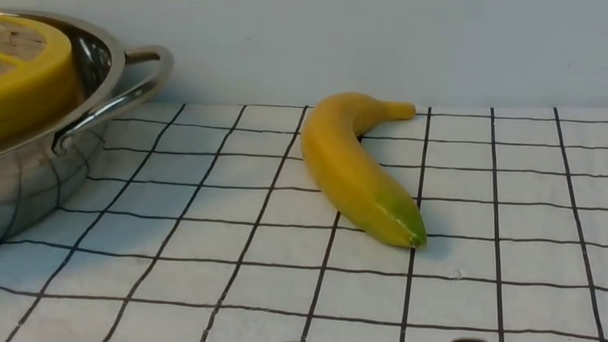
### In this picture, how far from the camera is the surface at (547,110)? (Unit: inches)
22.9in

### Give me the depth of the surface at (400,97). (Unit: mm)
601mm

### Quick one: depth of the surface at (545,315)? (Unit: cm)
37.6cm

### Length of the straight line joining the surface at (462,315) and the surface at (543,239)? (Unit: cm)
8.7cm

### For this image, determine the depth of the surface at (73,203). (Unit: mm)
496mm

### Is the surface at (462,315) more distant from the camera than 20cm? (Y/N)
Y

